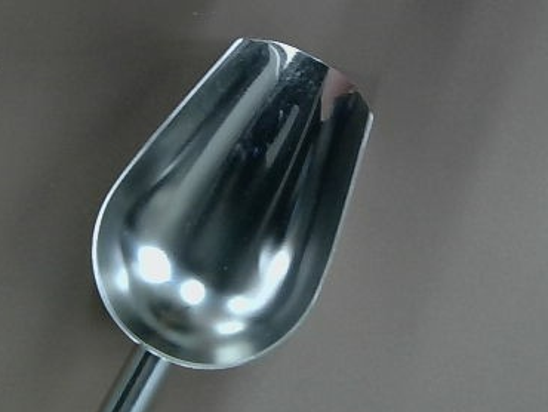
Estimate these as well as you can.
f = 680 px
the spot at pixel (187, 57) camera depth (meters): 0.322
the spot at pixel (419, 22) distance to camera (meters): 0.315
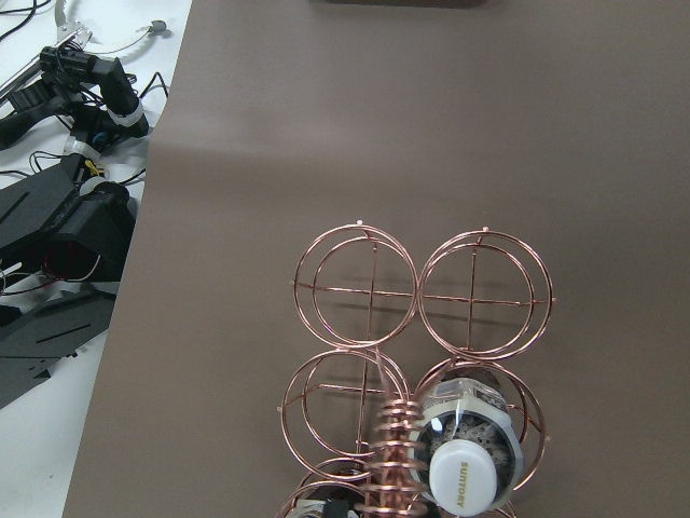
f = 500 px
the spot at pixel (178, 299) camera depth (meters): 0.494
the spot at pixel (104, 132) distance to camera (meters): 0.630
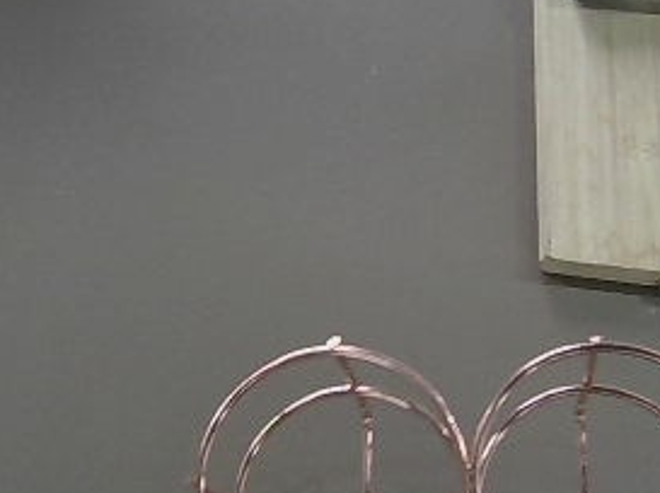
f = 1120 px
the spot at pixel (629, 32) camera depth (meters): 0.621
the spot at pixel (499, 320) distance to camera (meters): 0.545
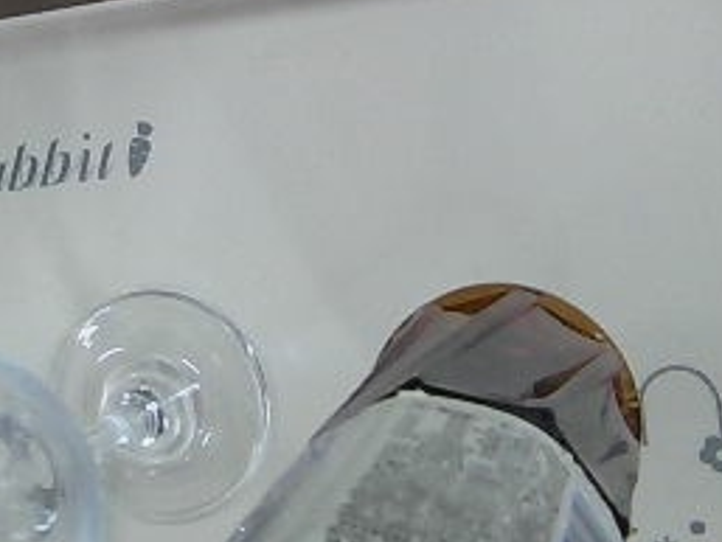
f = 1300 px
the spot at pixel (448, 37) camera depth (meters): 0.371
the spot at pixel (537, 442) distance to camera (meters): 0.195
